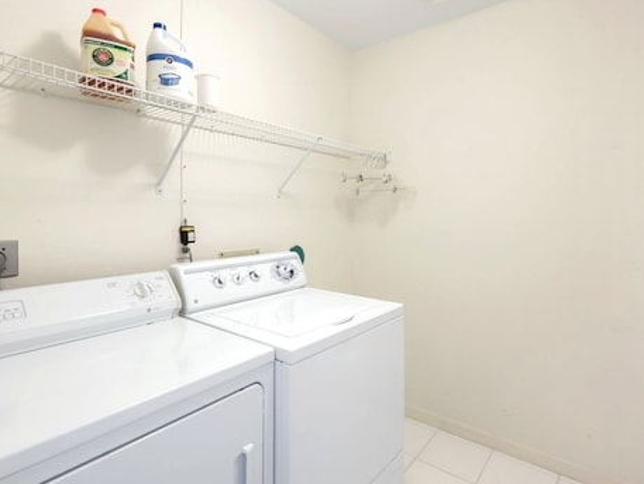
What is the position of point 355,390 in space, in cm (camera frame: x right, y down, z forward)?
(12, 52, 135)

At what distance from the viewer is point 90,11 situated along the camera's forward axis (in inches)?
54.6

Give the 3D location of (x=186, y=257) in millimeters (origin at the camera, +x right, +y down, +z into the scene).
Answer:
(-617, 66, 1731)

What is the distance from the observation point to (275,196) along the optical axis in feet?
7.14

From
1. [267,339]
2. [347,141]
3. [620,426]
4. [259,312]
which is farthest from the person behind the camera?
[347,141]

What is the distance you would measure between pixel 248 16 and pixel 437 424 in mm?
2659

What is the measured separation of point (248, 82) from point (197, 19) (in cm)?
37

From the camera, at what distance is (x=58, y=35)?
51.5 inches

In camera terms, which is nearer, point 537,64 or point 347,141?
point 537,64

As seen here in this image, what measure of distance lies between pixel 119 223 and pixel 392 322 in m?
1.16

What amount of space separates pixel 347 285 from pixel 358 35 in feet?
5.69

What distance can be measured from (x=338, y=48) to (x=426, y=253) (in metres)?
1.56

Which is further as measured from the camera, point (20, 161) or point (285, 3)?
point (285, 3)

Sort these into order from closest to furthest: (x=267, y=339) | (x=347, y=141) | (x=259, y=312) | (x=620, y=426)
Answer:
(x=267, y=339) → (x=259, y=312) → (x=620, y=426) → (x=347, y=141)

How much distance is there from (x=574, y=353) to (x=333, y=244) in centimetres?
150

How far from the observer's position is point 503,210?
2.13m

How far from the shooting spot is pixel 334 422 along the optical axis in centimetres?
127

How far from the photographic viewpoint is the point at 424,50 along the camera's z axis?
7.73 ft

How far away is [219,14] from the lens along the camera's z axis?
182 cm

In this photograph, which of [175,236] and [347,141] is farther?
[347,141]

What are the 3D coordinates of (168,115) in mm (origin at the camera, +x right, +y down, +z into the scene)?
(-661, -550, 1597)

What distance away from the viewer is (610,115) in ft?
5.85

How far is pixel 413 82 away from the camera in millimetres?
2419
